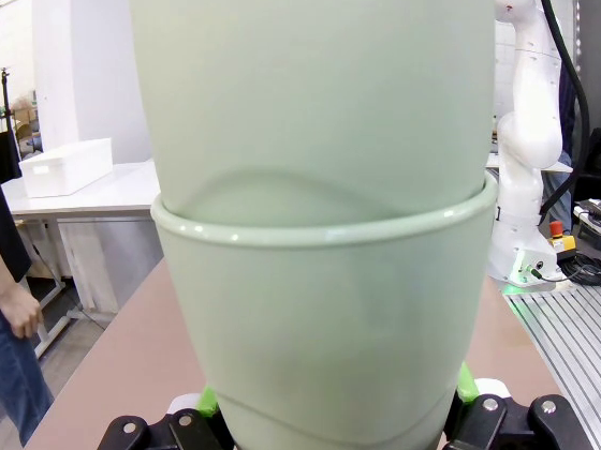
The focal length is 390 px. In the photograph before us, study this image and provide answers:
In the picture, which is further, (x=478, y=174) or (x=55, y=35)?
(x=55, y=35)

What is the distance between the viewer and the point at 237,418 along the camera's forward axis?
0.269 feet

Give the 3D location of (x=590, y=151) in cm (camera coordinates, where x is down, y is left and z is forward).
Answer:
(-61.1, -231.9, 247.5)

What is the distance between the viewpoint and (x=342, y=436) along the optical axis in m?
0.07

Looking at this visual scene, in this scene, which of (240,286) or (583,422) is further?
(583,422)

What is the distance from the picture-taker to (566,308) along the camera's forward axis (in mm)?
739

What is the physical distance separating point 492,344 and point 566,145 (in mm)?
2342

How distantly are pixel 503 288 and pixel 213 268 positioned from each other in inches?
36.39

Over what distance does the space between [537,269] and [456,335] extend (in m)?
0.93

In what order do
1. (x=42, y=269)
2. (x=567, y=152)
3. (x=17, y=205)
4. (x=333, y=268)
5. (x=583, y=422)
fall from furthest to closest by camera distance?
(x=42, y=269) → (x=567, y=152) → (x=17, y=205) → (x=583, y=422) → (x=333, y=268)

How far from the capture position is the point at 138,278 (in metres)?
2.31

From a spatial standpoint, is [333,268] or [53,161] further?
[53,161]

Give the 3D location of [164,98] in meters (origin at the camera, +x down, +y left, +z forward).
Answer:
(-0.020, 0.021, 0.056)

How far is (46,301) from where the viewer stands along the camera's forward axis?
2096mm

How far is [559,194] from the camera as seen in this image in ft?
2.40

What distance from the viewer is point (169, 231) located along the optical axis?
0.216 ft

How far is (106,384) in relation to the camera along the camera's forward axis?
404 millimetres

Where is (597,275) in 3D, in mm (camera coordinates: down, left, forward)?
(131, -800, 830)

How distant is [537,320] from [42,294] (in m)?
2.68

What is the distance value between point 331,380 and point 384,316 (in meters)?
0.02

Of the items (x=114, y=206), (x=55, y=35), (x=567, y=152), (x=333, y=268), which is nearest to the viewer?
(x=333, y=268)

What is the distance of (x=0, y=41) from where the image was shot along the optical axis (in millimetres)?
1960

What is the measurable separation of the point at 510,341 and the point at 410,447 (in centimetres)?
46.6
